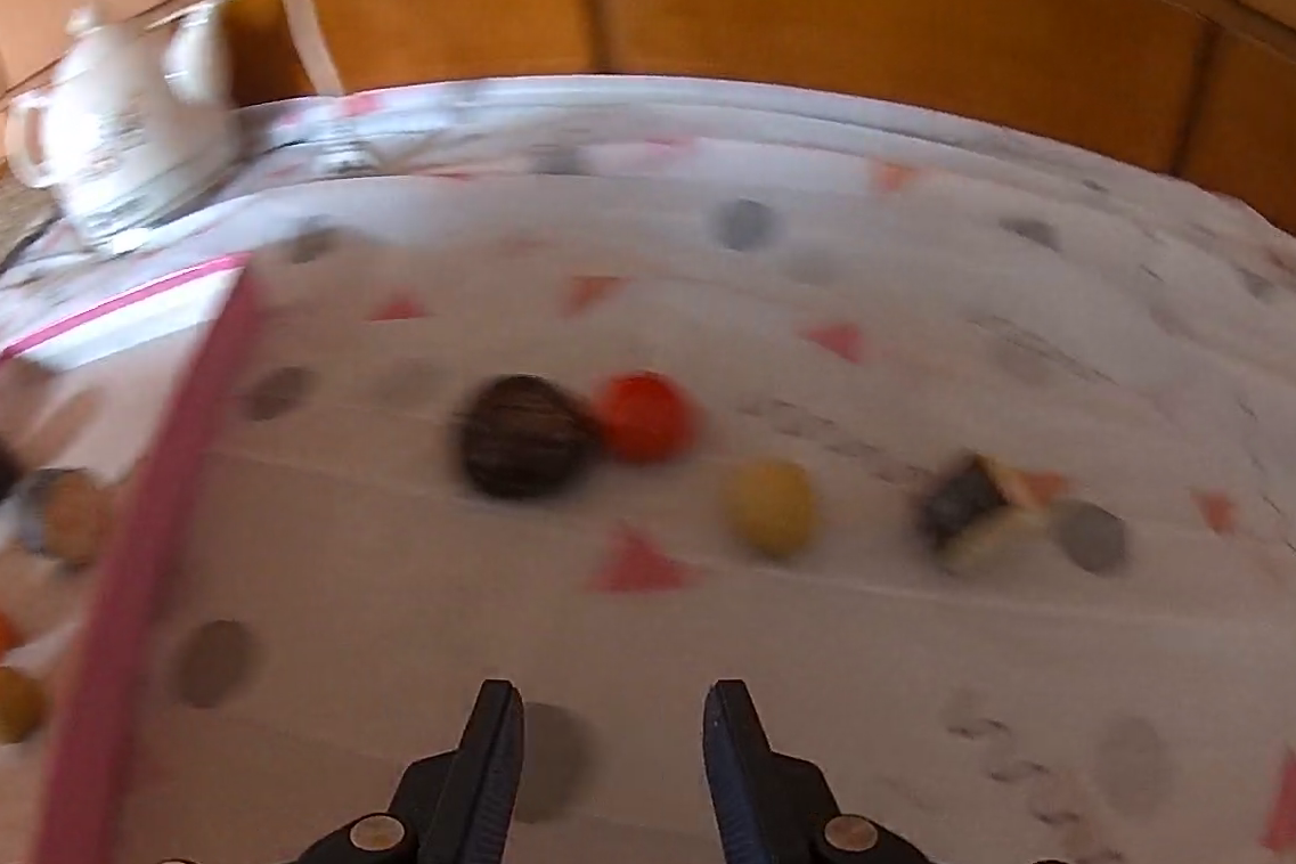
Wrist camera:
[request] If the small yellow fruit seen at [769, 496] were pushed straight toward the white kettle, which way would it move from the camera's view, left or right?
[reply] left
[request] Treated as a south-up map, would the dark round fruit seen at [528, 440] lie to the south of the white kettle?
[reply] no
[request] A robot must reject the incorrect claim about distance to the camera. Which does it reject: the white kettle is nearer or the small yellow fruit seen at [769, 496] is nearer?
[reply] the white kettle is nearer
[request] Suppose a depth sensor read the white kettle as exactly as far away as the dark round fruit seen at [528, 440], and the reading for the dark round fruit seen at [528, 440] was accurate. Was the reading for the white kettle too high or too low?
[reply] too low
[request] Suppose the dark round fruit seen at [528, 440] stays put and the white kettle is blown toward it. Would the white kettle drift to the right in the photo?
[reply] yes
